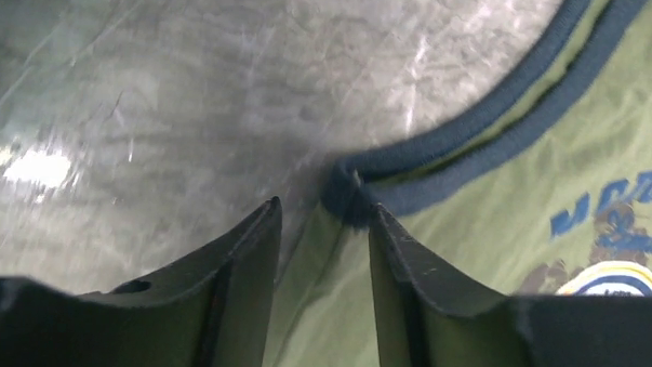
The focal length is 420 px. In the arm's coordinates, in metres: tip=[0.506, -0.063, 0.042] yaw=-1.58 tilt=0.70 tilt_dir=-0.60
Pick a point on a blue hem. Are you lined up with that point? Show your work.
Blue hem: at (348, 197)
Where the gripper would land if it went straight down: (300, 188)
Offset right in the picture ≈ 0.018 m
Offset up in the picture ≈ -0.005 m
Picture right, in the arm's axes = (cos(yaw), sin(yaw)) = (cos(-1.58), sin(-1.58)) = (-0.009, -1.000)
Picture up, in the arm's axes = (-sin(yaw), cos(yaw)) = (1.000, -0.009)
Move = offset right · picture right + offset up · picture up = 0.018 · (-0.009, -1.000) + (-0.005) · (1.000, -0.009) = (-0.005, -0.018) m
Target = tip + move = (0.506, -0.063) + (-0.005, -0.018) = (0.501, -0.081) m
Distance to move = √((-0.005)² + (-0.018)²) = 0.019 m
Lined up (within 0.02 m)? 0.019 < 0.02, so yes
